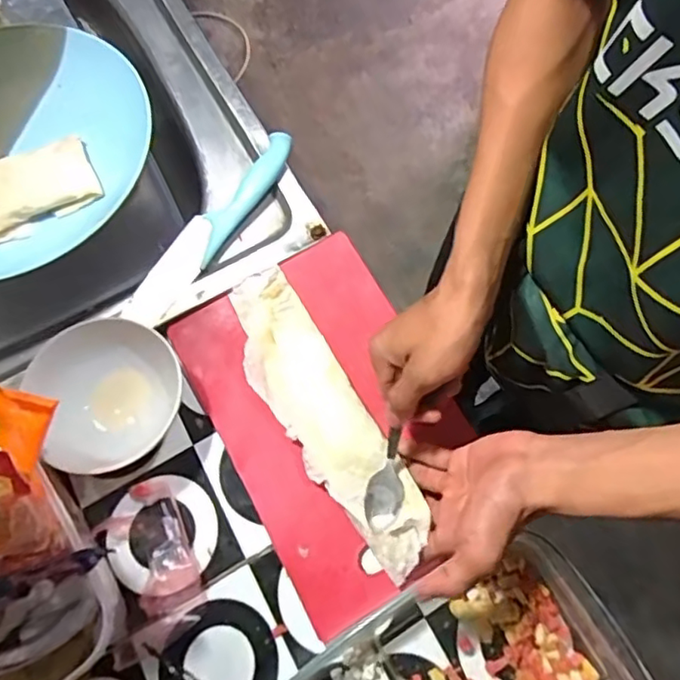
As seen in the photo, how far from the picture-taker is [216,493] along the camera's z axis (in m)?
0.508

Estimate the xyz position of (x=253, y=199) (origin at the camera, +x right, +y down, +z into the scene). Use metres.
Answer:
(-0.082, -0.135, 0.550)

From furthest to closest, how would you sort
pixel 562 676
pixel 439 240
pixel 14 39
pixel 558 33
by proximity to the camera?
pixel 439 240 → pixel 14 39 → pixel 562 676 → pixel 558 33

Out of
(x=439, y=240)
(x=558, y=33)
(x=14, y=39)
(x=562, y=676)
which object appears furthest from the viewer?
(x=439, y=240)

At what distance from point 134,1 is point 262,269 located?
0.356 m

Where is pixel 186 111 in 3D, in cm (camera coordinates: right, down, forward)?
(-16.0, -23.8, 58.7)

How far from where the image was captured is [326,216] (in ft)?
4.591

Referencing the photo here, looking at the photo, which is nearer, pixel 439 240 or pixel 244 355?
pixel 244 355

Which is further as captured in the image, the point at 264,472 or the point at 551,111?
the point at 264,472

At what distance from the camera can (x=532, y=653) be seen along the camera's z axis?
47.0 cm

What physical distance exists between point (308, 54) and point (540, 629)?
58.36 inches

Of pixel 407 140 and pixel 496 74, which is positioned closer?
pixel 496 74

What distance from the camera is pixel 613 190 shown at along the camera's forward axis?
0.341m

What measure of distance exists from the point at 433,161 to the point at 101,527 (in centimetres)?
121.1

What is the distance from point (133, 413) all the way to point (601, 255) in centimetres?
37.2

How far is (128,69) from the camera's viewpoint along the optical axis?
1.698 ft

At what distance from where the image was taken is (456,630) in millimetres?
481

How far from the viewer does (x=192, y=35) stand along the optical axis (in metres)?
0.590

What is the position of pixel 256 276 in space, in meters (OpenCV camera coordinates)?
(-0.075, -0.060, 0.534)

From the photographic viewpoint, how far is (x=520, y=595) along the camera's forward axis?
469 millimetres

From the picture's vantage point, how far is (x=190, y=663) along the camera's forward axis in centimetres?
48.1

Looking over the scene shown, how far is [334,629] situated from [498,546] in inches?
6.25

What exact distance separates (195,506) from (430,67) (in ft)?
4.617
